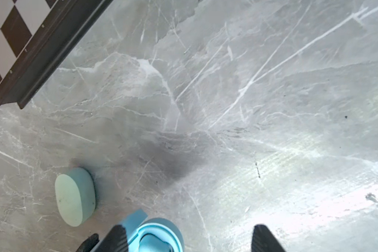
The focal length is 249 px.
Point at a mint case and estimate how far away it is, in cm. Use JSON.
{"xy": [74, 195], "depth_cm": 27.2}
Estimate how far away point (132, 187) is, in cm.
27.0
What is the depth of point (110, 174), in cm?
28.0
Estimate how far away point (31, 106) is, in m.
0.318
